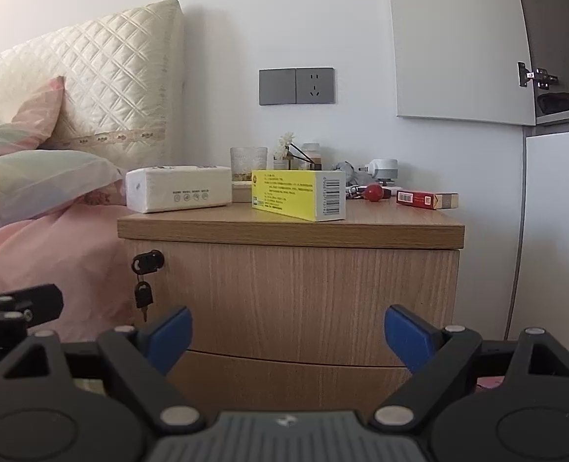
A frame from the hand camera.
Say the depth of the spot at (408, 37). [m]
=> Around 0.700 metres
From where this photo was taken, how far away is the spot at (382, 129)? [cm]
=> Around 76.9 centimetres
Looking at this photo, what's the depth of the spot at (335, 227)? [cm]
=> Around 36.4 centimetres
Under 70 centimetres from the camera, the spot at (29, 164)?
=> Yes
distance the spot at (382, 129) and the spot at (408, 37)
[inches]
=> Around 8.9 inches
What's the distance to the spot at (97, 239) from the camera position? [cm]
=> Around 50.2 centimetres
